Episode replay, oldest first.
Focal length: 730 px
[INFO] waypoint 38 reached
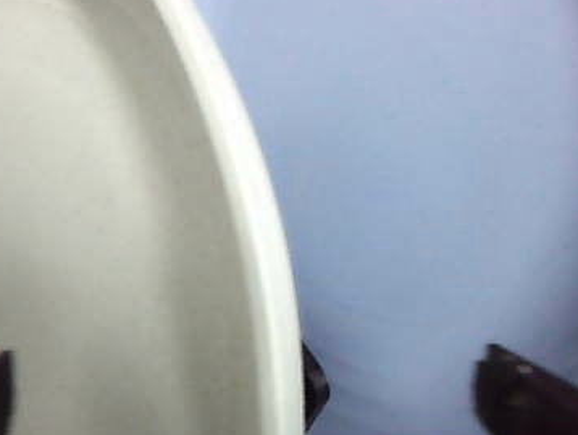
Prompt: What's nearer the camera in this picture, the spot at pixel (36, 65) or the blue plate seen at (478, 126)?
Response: spot at pixel (36, 65)

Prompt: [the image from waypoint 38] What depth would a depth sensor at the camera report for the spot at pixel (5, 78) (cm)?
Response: 15.9

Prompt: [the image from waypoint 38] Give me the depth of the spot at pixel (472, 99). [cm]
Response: 19.3

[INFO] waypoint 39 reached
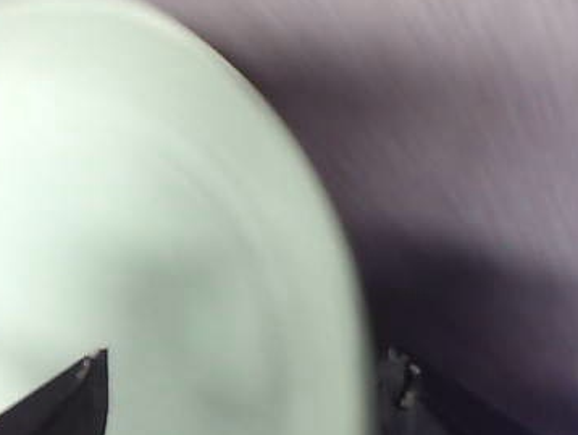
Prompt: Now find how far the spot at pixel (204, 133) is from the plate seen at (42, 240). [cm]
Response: 6.1

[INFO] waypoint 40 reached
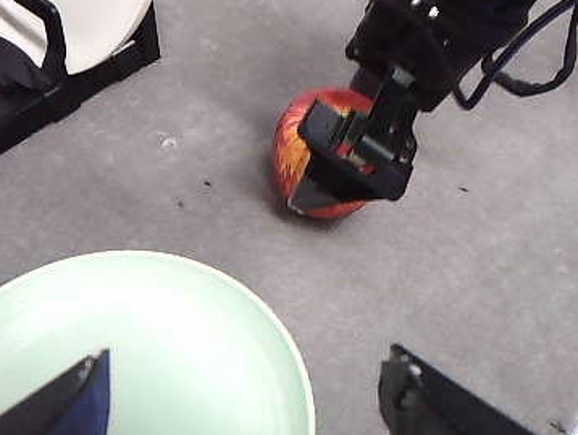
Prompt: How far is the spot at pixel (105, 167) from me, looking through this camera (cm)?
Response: 48.6

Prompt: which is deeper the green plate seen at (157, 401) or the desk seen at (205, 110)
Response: desk

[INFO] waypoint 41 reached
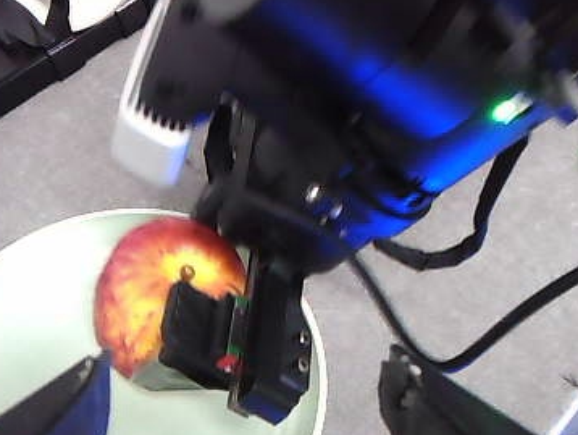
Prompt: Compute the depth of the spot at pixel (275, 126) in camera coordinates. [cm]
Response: 22.8

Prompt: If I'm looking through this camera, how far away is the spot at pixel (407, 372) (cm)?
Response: 11.9

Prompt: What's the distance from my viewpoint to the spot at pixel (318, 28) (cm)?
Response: 19.3

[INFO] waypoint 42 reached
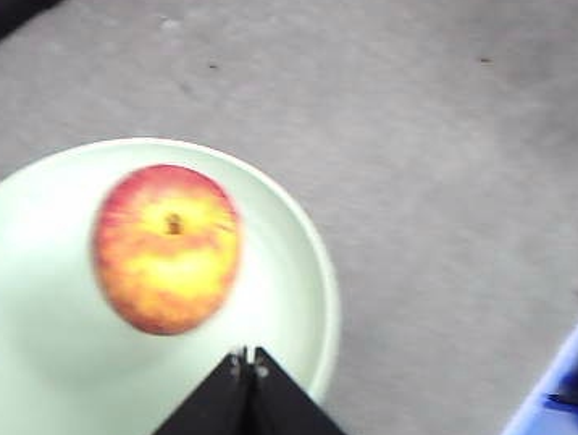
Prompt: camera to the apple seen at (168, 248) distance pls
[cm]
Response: 30.9

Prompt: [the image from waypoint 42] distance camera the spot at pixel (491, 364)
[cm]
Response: 35.4

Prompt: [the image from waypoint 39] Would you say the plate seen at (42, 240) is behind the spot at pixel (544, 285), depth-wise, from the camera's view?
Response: yep

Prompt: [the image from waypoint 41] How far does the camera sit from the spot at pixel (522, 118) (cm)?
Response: 22.0

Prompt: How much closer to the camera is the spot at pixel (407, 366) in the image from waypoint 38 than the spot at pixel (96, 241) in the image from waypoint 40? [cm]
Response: 24.3

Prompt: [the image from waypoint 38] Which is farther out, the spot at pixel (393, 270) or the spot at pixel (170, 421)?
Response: spot at pixel (393, 270)

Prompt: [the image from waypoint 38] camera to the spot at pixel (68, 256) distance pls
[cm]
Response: 15.2

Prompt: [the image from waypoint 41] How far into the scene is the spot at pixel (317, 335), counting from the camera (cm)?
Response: 37.5

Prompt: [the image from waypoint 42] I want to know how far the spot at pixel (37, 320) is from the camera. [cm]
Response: 36.1

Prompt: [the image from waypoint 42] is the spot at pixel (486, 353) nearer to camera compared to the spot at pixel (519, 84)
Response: yep

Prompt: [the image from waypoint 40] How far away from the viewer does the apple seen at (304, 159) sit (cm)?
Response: 42.1

